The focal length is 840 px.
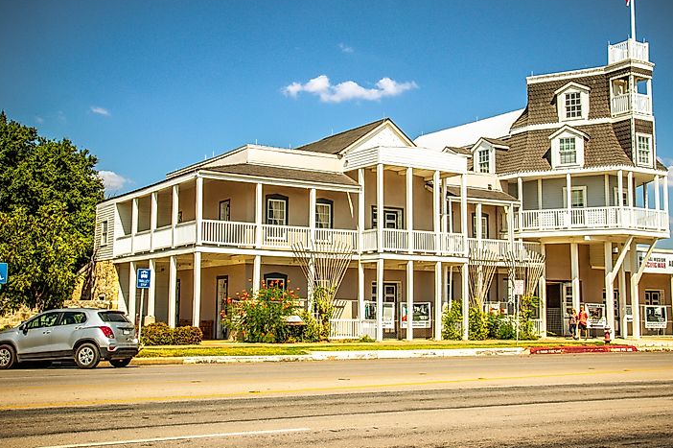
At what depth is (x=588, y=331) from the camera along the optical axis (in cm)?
4281

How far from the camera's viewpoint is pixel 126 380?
57.3ft

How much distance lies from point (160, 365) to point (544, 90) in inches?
1169

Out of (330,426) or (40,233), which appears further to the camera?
(40,233)

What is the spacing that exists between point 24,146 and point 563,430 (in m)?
46.3

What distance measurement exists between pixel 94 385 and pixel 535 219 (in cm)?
3103

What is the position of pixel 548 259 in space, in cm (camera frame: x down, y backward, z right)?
(191, -4510, 1144)

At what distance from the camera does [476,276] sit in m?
40.4

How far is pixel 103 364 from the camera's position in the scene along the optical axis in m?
23.5

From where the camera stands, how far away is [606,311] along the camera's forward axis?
43.0 meters

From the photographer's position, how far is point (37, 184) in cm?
5008

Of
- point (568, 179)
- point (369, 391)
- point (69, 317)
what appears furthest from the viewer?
point (568, 179)

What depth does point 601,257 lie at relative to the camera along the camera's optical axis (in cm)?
4475

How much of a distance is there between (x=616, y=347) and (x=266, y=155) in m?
17.1

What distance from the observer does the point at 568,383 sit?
17.6m

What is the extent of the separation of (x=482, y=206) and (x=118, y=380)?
1182 inches

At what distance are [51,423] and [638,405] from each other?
29.2ft

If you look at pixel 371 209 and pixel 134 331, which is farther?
pixel 371 209

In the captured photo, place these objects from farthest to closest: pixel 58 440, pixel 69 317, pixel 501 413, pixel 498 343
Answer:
pixel 498 343
pixel 69 317
pixel 501 413
pixel 58 440

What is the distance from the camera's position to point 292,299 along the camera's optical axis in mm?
33136

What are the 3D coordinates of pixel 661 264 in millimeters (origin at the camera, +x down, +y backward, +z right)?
(2226, -46106, 17925)

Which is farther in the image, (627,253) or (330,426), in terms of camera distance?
(627,253)

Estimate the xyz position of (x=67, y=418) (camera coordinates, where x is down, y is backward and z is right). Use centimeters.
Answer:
(259, -1135, -358)
